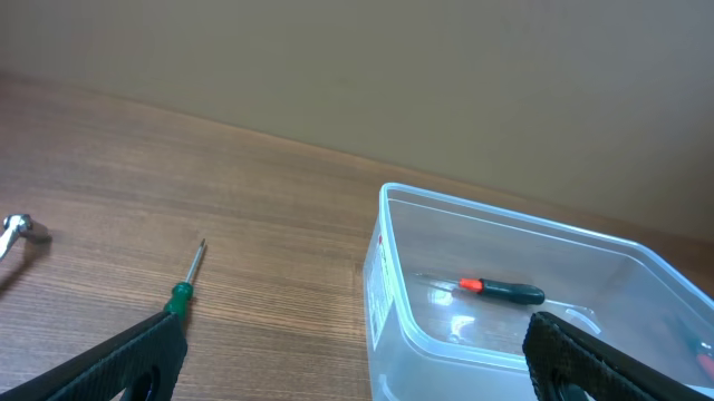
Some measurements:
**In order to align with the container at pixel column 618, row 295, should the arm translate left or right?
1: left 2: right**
2

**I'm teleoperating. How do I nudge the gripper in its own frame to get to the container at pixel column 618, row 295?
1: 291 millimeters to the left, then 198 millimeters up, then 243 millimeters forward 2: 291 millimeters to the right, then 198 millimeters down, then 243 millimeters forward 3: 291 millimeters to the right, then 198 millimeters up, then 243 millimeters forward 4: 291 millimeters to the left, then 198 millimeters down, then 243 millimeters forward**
2

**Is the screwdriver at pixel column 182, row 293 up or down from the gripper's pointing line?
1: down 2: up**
1

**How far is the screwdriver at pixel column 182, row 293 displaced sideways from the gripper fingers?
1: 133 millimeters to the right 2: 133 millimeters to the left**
2

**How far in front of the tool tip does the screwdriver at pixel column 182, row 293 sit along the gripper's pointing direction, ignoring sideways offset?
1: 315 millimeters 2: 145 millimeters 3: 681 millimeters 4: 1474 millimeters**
2

